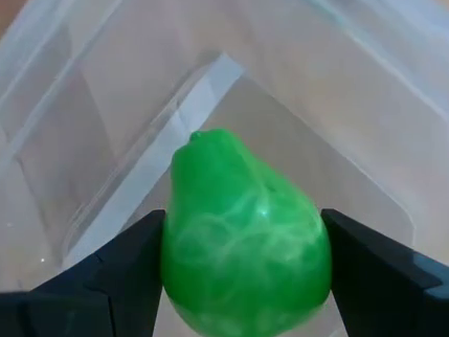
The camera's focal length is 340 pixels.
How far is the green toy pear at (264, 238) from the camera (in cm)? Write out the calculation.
True size ≈ 4.2 cm
Endpoints: (163, 233), (329, 242)
Size in the image = sqrt((329 - 163)^2 + (242 - 233)^2) = 166 px
Depth = focal length * true size / size in the image = 340 * 4.2 / 166 = 8.6 cm
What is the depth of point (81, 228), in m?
0.156
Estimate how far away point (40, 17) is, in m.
0.146
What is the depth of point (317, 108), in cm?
14.3
